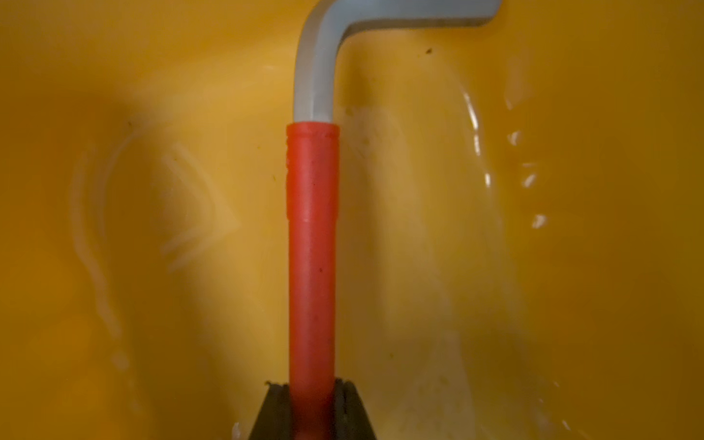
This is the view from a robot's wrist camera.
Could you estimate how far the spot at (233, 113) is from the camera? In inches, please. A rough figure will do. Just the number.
4
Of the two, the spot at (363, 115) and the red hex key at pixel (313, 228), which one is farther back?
spot at (363, 115)
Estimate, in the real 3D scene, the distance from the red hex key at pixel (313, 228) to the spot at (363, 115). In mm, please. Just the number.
47
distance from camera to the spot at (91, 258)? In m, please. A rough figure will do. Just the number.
0.09
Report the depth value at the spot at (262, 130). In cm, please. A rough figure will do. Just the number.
10
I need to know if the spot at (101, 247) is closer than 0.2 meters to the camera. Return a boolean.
true
